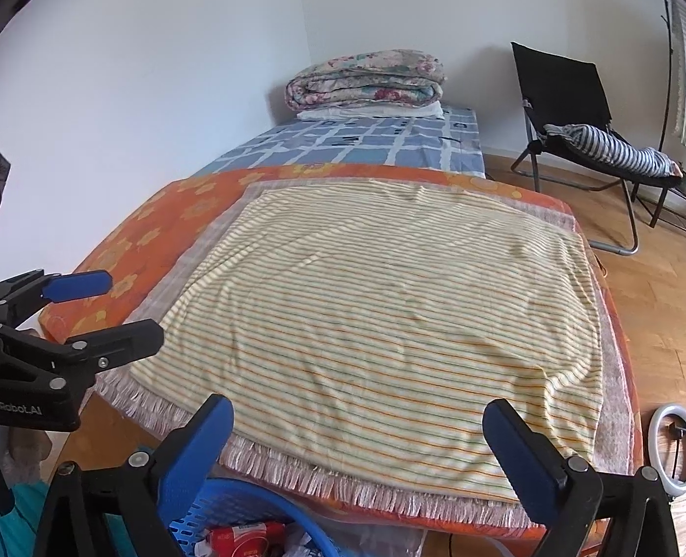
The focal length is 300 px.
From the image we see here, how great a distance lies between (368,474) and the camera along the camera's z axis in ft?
0.67

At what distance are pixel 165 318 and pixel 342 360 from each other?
9.79 inches

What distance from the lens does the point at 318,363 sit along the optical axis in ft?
0.94

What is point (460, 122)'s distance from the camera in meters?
1.14

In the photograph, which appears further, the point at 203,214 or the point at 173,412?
the point at 203,214

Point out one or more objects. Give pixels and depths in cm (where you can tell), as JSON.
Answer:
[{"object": "basket", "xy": [275, 495], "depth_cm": 23.6}, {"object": "red packet", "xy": [240, 551], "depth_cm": 28.7}, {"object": "ring light", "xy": [674, 449]}]

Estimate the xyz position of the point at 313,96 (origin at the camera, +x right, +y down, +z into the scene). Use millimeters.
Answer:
(-147, -878, 1261)

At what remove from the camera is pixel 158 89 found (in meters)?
0.76

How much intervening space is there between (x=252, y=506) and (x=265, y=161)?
930mm

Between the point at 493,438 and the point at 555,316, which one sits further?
the point at 555,316

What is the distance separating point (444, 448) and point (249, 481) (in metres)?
0.20

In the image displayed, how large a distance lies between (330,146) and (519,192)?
0.61m

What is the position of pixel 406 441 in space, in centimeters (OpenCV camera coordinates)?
(5.2, 13.4, 22.1)

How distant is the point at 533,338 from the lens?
27.7 centimetres

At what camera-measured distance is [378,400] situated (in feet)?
0.83

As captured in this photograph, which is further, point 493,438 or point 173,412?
point 173,412

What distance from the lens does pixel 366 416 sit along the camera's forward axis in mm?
242

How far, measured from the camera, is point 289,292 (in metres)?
0.36
